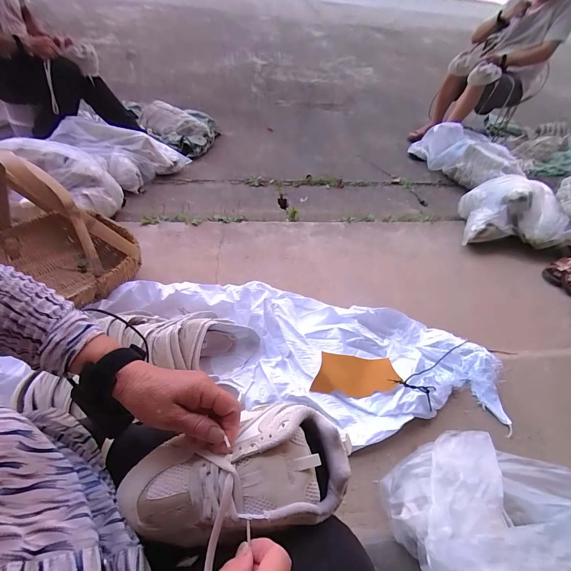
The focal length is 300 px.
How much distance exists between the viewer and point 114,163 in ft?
4.763

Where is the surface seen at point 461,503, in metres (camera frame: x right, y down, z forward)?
(0.313, 0.392, 0.537)

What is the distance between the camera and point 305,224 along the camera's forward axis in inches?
57.99

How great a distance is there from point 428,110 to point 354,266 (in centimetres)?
187.3

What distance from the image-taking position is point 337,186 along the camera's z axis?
6.112ft

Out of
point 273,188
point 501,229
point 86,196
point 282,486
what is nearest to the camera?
point 282,486

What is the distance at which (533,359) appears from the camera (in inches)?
40.38

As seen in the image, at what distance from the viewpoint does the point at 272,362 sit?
2.793 feet

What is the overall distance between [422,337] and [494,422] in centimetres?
29.4

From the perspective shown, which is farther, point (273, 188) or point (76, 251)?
point (273, 188)

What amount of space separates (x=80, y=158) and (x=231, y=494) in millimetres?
1402

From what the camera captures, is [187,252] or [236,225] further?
[236,225]

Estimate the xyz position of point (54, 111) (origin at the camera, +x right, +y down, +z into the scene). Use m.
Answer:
(-1.154, -0.860, 1.507)

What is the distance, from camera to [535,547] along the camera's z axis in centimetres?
43.6

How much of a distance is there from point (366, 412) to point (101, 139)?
167.2 centimetres

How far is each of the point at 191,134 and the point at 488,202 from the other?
1.628m

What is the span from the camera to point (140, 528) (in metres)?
0.263

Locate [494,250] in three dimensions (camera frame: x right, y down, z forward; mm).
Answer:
(970, -156, 1496)

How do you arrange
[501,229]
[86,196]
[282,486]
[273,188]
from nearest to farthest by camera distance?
[282,486], [86,196], [501,229], [273,188]

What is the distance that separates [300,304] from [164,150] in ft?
4.032

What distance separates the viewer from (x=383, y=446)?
74.6cm

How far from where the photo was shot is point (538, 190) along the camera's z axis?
57.31 inches

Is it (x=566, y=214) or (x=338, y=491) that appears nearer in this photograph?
(x=338, y=491)
